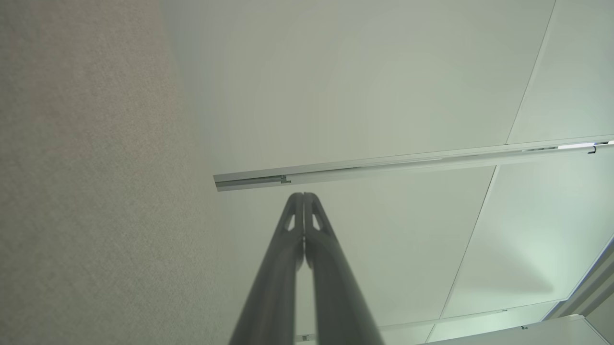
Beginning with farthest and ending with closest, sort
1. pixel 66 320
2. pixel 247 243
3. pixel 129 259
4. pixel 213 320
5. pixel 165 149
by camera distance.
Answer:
pixel 247 243 > pixel 213 320 > pixel 165 149 > pixel 129 259 > pixel 66 320

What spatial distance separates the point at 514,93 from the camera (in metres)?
0.660

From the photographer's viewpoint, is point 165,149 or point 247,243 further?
point 247,243

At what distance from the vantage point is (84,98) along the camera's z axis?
0.160 metres

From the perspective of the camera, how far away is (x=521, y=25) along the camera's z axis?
1.900ft

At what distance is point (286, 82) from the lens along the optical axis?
64.0cm

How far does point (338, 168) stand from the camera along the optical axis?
0.772 m

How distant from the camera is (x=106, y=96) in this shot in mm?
181

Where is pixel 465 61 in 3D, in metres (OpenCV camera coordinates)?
(0.425, -0.327, 0.618)

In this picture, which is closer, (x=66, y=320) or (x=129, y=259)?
(x=66, y=320)

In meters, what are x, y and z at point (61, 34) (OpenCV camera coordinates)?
(-0.164, -0.099, 0.144)

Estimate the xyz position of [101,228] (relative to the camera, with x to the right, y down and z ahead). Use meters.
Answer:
(-0.151, 0.034, 0.166)

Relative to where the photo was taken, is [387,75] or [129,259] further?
[387,75]

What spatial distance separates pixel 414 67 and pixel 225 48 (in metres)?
0.493

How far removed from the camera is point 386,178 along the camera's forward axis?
77.1 centimetres

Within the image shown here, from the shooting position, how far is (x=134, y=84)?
0.218 metres

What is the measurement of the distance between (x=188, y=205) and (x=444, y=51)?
2.320 ft

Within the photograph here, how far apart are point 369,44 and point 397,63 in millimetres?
96

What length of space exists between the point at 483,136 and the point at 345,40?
20.47 inches

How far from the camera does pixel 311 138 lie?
725 millimetres

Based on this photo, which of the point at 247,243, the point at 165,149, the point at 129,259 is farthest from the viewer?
the point at 247,243

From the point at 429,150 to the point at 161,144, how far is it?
2.366ft

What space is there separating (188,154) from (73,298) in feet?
0.693
